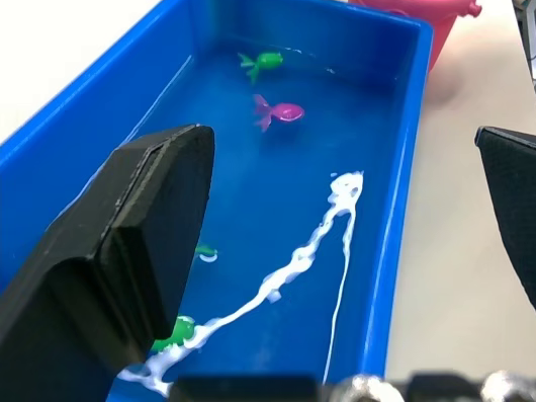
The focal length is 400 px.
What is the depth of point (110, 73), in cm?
21.1
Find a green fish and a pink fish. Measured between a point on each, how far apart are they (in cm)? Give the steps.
Green fish: pixel (268, 60), depth ≈ 31.2 cm
Pink fish: pixel (288, 112), depth ≈ 27.5 cm
Offset in the image plane ≈ 4.9 cm
Depth offset = 31.2 - 27.5 = 3.7 cm
Total distance = √(offset in the image plane² + depth offset²) = √(4.9² + 3.7²) = 6.1 cm
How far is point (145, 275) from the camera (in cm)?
6.1
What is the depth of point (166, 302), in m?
0.066
